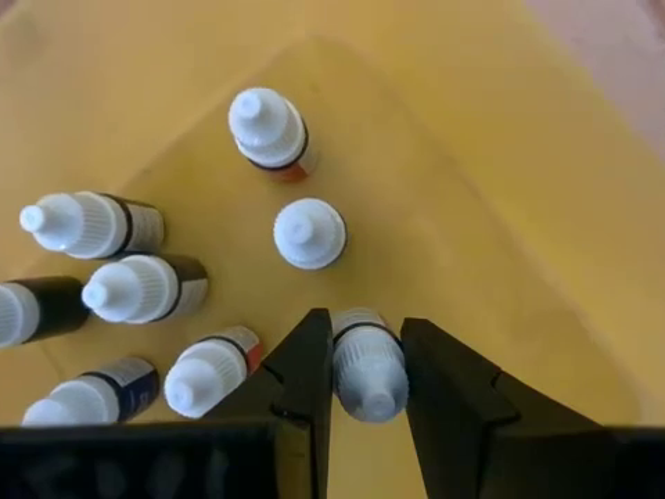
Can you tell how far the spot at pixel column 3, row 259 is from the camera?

152 mm

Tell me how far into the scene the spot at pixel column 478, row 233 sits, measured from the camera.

141 mm

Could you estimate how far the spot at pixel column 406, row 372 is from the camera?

96 mm

